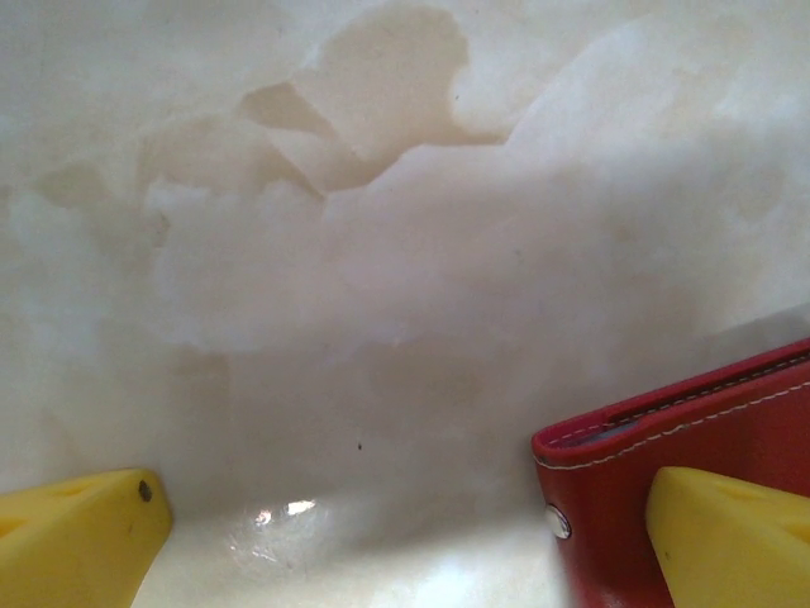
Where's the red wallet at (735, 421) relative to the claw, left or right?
Right.
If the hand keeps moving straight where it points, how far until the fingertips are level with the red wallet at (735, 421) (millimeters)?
6 mm.
